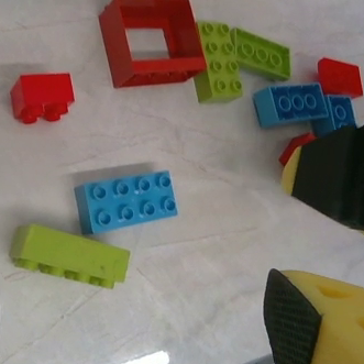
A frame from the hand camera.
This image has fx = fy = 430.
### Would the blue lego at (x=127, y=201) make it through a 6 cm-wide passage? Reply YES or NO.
YES

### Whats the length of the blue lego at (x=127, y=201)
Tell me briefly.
About 6.6 cm, I think.

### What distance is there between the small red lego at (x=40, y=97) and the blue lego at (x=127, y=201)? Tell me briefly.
approx 8.5 cm

